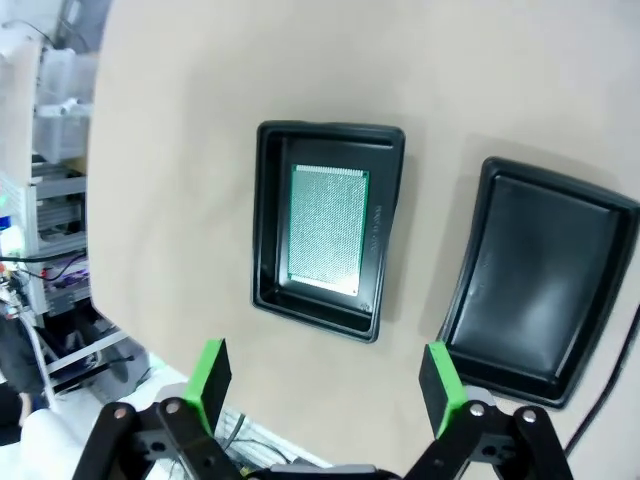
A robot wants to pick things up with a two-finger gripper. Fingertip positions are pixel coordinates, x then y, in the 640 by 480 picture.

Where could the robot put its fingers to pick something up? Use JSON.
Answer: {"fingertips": [[252, 188], [295, 199]]}

